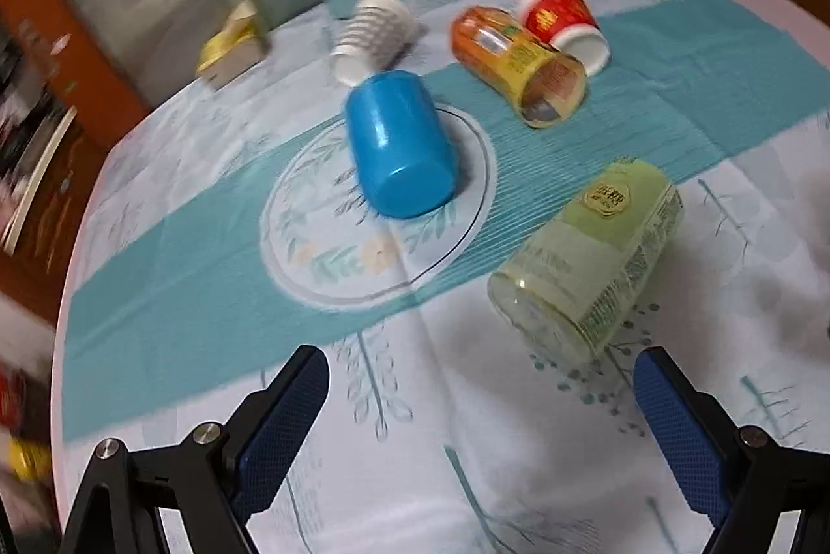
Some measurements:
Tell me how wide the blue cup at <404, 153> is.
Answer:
The blue cup at <404, 153> measures 0.063 metres across.
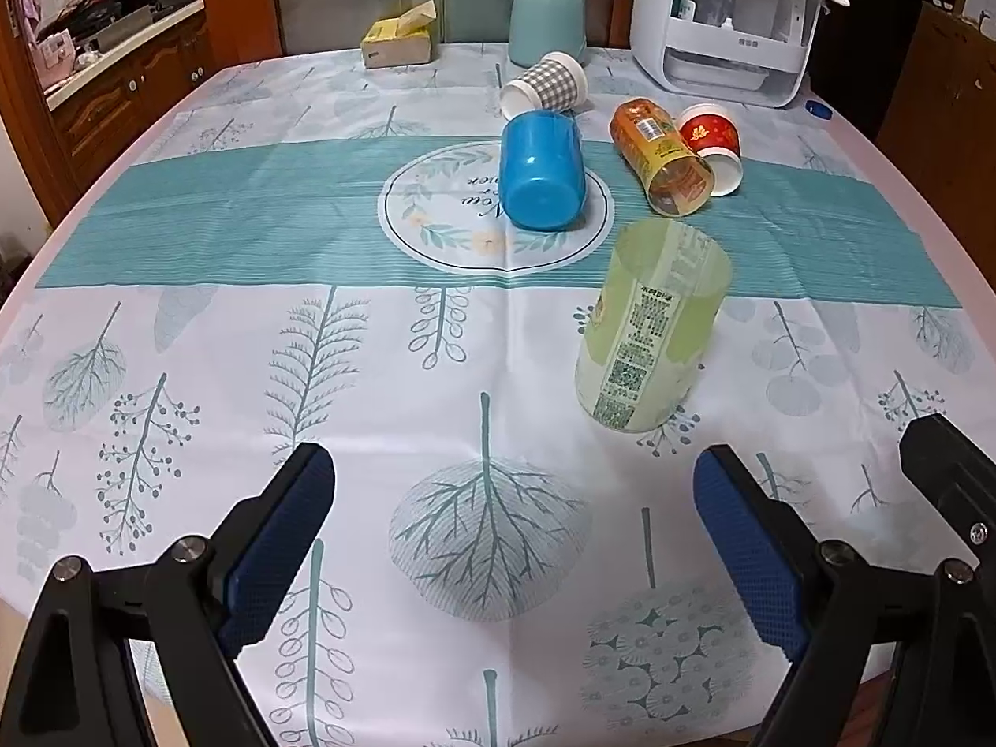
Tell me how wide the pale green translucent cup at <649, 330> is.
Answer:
The pale green translucent cup at <649, 330> measures 0.056 metres across.
